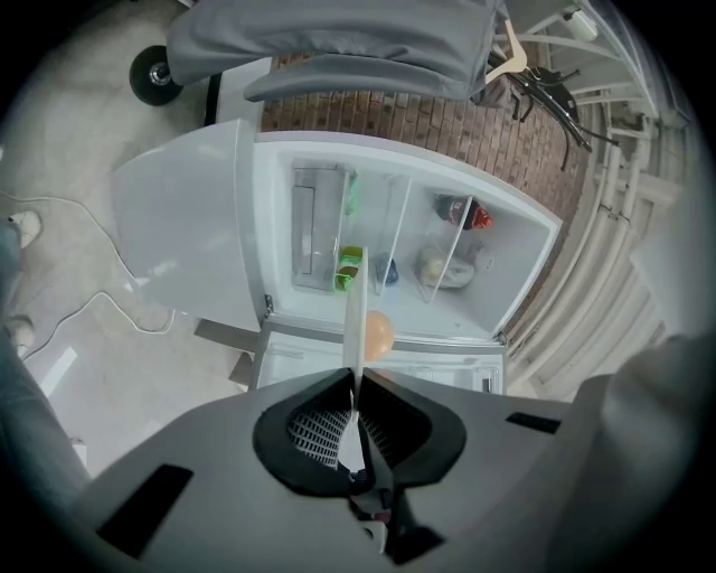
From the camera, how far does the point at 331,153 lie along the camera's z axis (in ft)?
0.970

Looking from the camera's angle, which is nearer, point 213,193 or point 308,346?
point 213,193

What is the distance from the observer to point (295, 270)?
1.751 feet

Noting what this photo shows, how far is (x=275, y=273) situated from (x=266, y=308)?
11.8cm

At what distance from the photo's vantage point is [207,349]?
959mm

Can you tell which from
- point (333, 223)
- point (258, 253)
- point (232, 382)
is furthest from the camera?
point (232, 382)

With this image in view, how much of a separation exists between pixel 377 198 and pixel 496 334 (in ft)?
2.371

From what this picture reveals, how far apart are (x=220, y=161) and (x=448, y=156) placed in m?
0.954

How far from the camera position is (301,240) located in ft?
1.591

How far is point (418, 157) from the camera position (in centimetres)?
27.0

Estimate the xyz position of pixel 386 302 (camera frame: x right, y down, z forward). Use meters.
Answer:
(0.105, 0.067, 0.595)

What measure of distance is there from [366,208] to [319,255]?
1.157 ft

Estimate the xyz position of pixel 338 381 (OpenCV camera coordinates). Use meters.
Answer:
(-0.011, 0.057, 0.090)

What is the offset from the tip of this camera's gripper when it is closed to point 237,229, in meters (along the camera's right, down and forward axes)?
(-0.242, -0.159, 0.173)

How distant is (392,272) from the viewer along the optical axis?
0.653m

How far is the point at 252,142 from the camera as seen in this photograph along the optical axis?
0.799 ft

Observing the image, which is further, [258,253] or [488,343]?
[488,343]

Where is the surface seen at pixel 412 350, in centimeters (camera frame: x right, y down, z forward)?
(15.0, 18.2, 43.0)

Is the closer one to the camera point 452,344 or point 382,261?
point 452,344

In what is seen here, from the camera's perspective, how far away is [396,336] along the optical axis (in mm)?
461

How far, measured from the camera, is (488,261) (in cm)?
56.2

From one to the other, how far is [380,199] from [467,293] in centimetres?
55.8

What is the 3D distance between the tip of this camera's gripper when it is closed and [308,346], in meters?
0.339

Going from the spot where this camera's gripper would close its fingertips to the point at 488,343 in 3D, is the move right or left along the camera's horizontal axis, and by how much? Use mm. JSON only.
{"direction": "right", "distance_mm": 443}

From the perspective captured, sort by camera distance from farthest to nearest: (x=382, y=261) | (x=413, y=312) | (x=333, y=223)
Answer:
(x=382, y=261) → (x=413, y=312) → (x=333, y=223)

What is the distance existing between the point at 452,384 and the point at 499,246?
51.1 centimetres

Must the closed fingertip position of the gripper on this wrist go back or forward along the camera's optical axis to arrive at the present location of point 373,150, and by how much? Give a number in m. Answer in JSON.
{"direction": "forward", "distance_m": 0.161}
